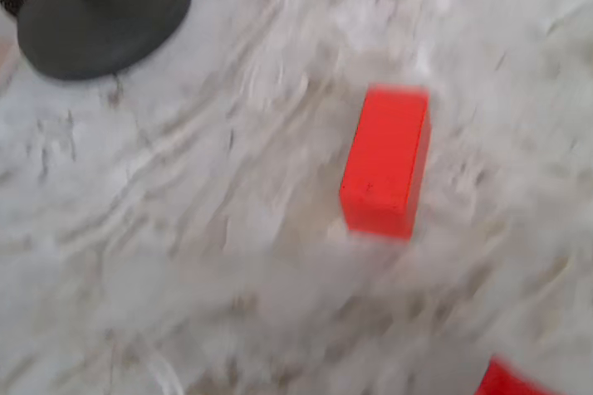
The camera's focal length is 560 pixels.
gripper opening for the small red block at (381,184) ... 0.029 metres
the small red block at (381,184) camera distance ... 0.217 metres
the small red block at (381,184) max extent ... 0.058 metres
